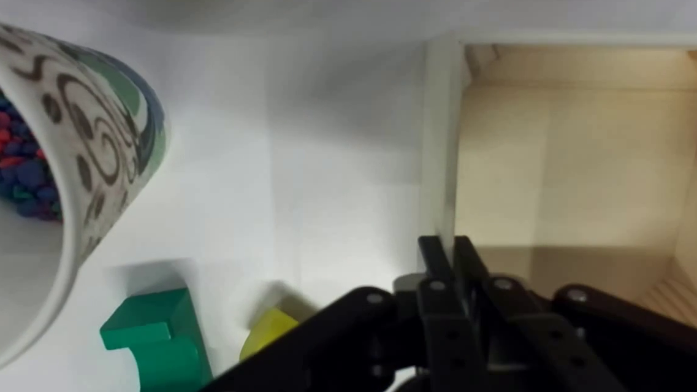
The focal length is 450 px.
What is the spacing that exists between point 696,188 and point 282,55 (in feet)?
0.65

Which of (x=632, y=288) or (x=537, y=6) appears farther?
(x=632, y=288)

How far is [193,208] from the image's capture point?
0.678 ft

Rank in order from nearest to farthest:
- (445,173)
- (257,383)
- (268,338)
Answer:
(257,383)
(445,173)
(268,338)

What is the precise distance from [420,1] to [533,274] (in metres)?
0.14

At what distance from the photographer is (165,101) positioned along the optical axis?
7.55 inches

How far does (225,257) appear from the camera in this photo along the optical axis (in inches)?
8.46

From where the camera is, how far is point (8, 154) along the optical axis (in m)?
0.17

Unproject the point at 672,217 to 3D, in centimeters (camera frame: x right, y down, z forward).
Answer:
(15.9, 1.1, 21.5)

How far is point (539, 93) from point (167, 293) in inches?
7.71

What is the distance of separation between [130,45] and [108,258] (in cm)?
9.6

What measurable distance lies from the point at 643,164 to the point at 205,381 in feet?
0.77

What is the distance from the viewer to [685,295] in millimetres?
204

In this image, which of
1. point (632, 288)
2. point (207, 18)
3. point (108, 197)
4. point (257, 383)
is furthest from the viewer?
point (632, 288)

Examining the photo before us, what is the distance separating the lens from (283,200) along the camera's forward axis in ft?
0.68

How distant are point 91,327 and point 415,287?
0.18 metres

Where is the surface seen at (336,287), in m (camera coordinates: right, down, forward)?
(-0.006, 0.046, 0.223)

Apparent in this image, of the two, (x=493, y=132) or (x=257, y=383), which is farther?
(x=493, y=132)

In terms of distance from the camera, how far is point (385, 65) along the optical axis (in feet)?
0.63

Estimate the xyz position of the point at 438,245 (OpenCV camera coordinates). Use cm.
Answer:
(3.2, 1.7, 15.7)

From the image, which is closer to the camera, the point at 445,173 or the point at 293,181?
the point at 445,173

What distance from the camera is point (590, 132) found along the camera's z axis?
0.21m

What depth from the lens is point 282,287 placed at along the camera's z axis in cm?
22.1
